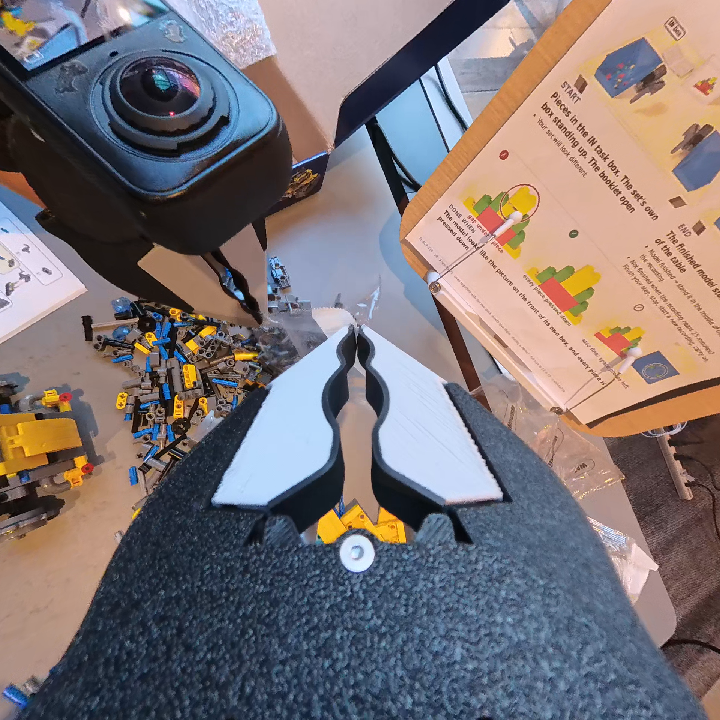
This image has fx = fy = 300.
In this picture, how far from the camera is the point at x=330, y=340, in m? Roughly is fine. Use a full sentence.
The depth of the point at x=330, y=340 is 0.12 m.
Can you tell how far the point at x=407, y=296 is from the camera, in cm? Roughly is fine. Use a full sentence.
The camera is separated from the point at x=407, y=296 by 39 cm.
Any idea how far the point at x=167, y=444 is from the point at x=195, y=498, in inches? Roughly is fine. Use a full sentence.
Measured in 3D, the distance from the point at x=167, y=444 to the point at x=195, y=498 is 11 in.
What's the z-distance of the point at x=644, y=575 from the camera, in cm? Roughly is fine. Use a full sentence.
Seen from the camera, the point at x=644, y=575 lies at a depth of 35 cm.
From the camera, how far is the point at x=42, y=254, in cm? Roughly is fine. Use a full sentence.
The point at x=42, y=254 appears at a camera distance of 29 cm.
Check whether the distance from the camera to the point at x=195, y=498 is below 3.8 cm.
Nope.
